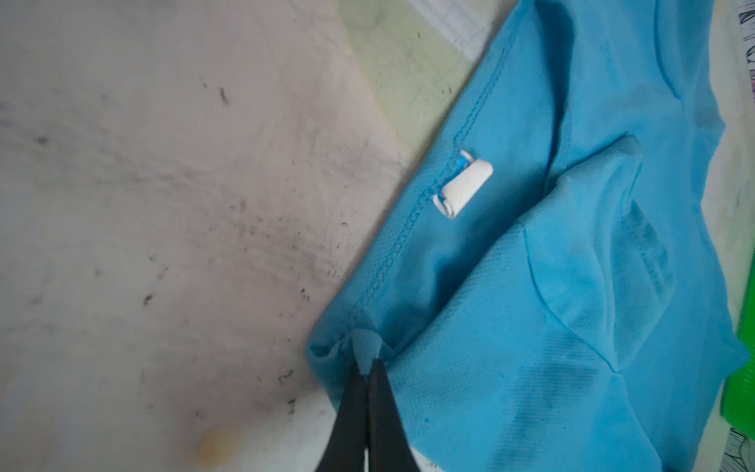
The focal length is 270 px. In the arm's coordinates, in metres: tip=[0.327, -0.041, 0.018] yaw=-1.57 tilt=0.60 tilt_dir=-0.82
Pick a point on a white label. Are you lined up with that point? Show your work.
White label: at (463, 190)
Where the gripper would land if it went straight down: (356, 368)
Gap right in the image ≈ 0.042 m
Gap up in the image ≈ 0.064 m
Image right, in the arm's axes = (cos(yaw), sin(yaw)) = (cos(-1.57), sin(-1.57)) = (0.001, -1.000)
Image up, in the arm's axes = (-sin(yaw), cos(yaw)) = (1.000, 0.001)
Move = gap right × image right + gap up × image up = 0.042 × (0.001, -1.000) + 0.064 × (1.000, 0.001) = (0.064, -0.042) m
Goal = tip + move = (0.327, -0.041) + (0.064, -0.042) = (0.391, -0.083) m
Length of the move = √(0.064² + (-0.042)²) = 0.077 m
Lined up (within 0.02 m)? 0.077 ≥ 0.02, so no
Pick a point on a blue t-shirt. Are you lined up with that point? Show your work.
Blue t-shirt: at (572, 286)
Where the gripper would land if it went straight down: (356, 368)
Gap right in the image ≈ 0.106 m
Gap up in the image ≈ 0.021 m
Image right, in the arm's axes = (cos(yaw), sin(yaw)) = (cos(-1.57), sin(-1.57)) = (0.001, -1.000)
Image up, in the arm's axes = (-sin(yaw), cos(yaw)) = (1.000, 0.001)
Move = gap right × image right + gap up × image up = 0.106 × (0.001, -1.000) + 0.021 × (1.000, 0.001) = (0.021, -0.106) m
Goal = tip + move = (0.327, -0.041) + (0.021, -0.106) = (0.348, -0.147) m
Length of the move = √(0.021² + (-0.106)²) = 0.108 m
Lined up (within 0.02 m)? 0.108 ≥ 0.02, so no
